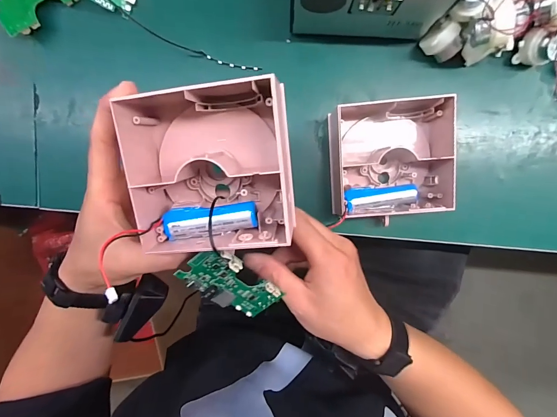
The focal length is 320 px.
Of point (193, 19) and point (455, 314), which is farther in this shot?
point (455, 314)

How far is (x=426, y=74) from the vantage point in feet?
1.072

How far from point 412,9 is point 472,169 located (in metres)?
0.162

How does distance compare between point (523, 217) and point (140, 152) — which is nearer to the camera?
point (140, 152)

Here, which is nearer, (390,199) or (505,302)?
(390,199)

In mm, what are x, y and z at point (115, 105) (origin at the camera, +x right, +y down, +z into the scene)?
(-98, -61, 189)

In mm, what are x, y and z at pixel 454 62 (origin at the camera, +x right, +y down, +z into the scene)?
(168, -139, 320)

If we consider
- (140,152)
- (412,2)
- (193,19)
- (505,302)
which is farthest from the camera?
(505,302)

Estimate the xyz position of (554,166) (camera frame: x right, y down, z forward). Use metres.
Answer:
(0.275, -0.040, 0.332)

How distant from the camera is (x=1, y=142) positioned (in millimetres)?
764

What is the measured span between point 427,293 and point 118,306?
0.404 meters

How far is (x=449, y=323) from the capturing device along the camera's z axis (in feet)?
3.676

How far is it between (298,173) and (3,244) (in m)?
0.983

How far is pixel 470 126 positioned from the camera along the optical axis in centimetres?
32.7

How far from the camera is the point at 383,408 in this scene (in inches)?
11.75

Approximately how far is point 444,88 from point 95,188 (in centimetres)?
32.7

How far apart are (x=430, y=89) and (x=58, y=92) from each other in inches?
15.37

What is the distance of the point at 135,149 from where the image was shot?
0.205 metres

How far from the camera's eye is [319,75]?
0.327m

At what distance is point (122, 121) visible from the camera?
19.4 centimetres

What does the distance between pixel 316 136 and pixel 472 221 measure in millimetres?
188

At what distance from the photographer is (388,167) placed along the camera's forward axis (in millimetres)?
321

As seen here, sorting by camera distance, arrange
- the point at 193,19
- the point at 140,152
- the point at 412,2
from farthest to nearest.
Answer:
the point at 193,19, the point at 412,2, the point at 140,152
